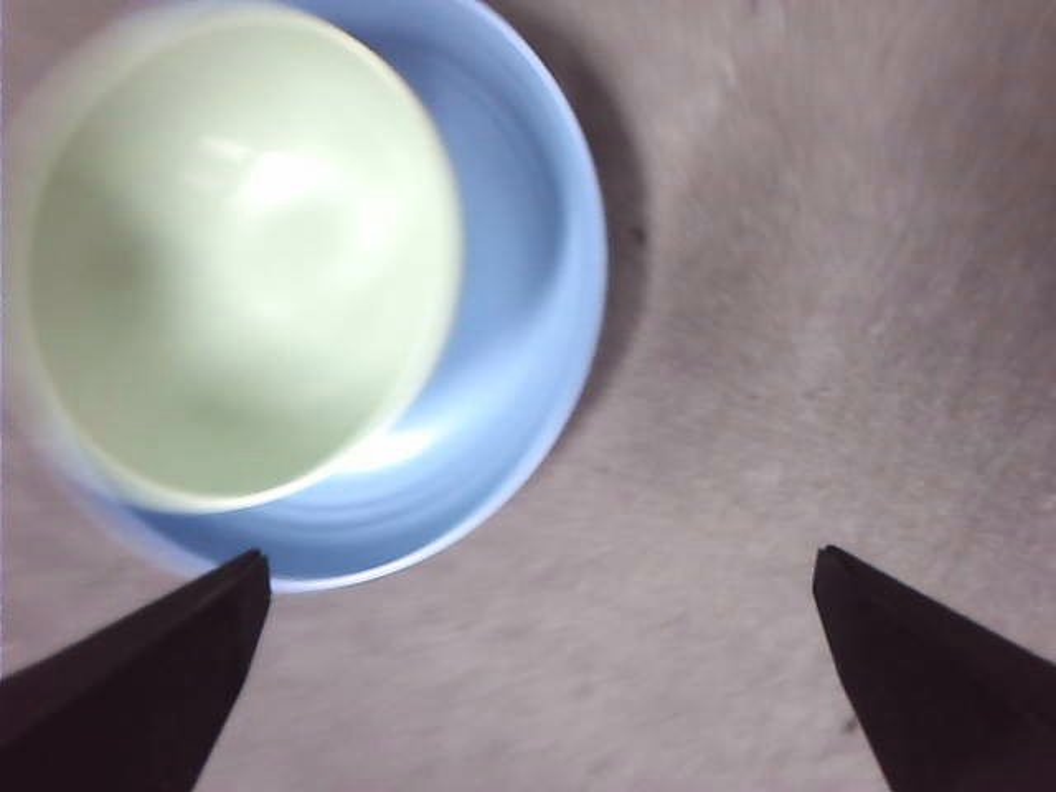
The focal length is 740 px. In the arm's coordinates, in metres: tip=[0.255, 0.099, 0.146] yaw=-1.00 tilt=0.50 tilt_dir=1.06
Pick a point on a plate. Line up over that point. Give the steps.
Plate: at (510, 279)
Going straight down, the gripper lands at: (633, 511)
Gap right in the image ≈ -0.040 m
Gap up in the image ≈ 0.076 m
Image right, in the arm's axes = (cos(yaw), sin(yaw)) = (cos(-1.00), sin(-1.00)) = (0.540, -0.841)
Image up, in the arm's axes = (-sin(yaw), cos(yaw)) = (0.841, 0.540)
Move = gap right * image right + gap up * image up = -0.040 * (0.540, -0.841) + 0.076 * (0.841, 0.540) = (0.042, 0.075) m
Goal = tip + move = (0.255, 0.099) + (0.042, 0.075) = (0.297, 0.174) m
Length of the move = sqrt(0.042^2 + 0.075^2) = 0.086 m
Already lined up (within 0.02 m)? 0.086 >= 0.02, so no
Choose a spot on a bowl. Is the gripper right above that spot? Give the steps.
Bowl: at (233, 246)
Going straight down, the gripper lands at: (633, 511)
Gap right in the image ≈ -0.138 m
Gap up in the image ≈ 0.089 m
Image right, in the arm's axes = (cos(yaw), sin(yaw)) = (cos(-1.00), sin(-1.00)) = (0.540, -0.841)
Image up, in the arm's axes = (-sin(yaw), cos(yaw)) = (0.841, 0.540)
Move = gap right * image right + gap up * image up = -0.138 * (0.540, -0.841) + 0.089 * (0.841, 0.540) = (0.000, 0.164) m
Goal = tip + move = (0.255, 0.099) + (0.000, 0.164) = (0.255, 0.263) m
Length of the move = sqrt(0.000^2 + 0.164^2) = 0.164 m
Lined up (within 0.02 m)? 0.164 >= 0.02, so no
